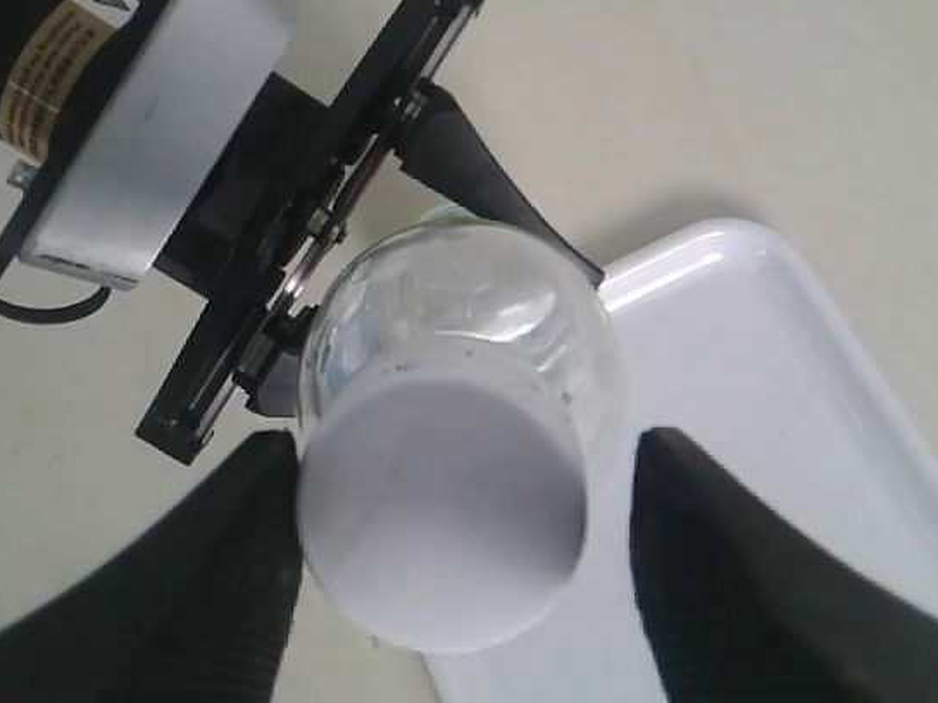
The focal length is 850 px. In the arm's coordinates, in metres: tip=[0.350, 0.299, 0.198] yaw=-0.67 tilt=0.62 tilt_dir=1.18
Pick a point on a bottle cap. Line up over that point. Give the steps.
Bottle cap: pixel (442, 516)
Spot straight below the gripper: (470, 496)
Error right in the image ~ 0.000 m
Error up in the image ~ -0.001 m
Image right, in the arm's axes = (cos(yaw), sin(yaw)) = (cos(-0.67), sin(-0.67)) = (0.784, -0.621)
Image up, in the arm's axes = (-sin(yaw), cos(yaw)) = (0.621, 0.784)
Move = error right * image right + error up * image up = 0.000 * (0.784, -0.621) + (-0.001) * (0.621, 0.784) = (-0.001, -0.001) m
New position = tip + move = (0.350, 0.299) + (-0.001, -0.001) = (0.349, 0.298) m
Length of the move = sqrt((-0.001)**2 + (-0.001)**2) = 0.001 m
Lined up already (within 0.02 m)? 0.001 < 0.02, so yes
